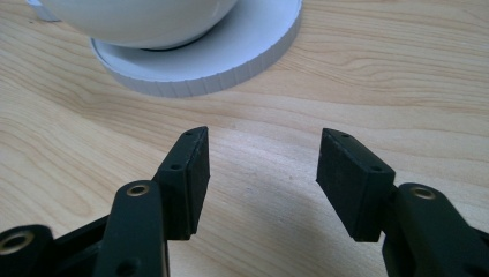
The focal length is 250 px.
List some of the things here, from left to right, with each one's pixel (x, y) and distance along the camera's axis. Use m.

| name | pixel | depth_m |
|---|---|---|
| white ceramic cup | [126, 23] | 0.126 |
| white round coaster | [255, 34] | 0.170 |

